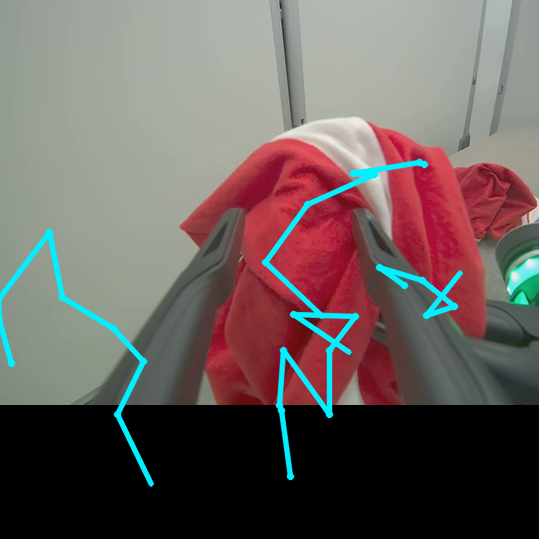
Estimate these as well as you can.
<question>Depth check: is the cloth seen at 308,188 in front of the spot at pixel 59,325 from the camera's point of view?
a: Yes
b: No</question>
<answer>a</answer>
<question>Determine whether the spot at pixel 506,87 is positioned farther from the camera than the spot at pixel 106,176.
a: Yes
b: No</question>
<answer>a</answer>
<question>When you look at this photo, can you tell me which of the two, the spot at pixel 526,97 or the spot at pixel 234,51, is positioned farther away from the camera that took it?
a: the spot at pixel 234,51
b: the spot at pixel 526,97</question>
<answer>b</answer>
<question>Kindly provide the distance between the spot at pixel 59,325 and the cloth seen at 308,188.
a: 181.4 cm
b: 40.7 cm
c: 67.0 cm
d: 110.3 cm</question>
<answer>c</answer>
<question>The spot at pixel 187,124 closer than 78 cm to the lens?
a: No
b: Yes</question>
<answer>b</answer>
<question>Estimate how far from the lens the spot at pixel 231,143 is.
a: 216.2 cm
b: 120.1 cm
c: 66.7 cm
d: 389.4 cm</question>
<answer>c</answer>
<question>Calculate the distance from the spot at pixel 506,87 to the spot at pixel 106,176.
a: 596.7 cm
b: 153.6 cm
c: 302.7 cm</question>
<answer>b</answer>
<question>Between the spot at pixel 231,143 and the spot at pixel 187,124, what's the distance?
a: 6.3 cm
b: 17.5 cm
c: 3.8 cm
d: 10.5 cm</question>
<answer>d</answer>
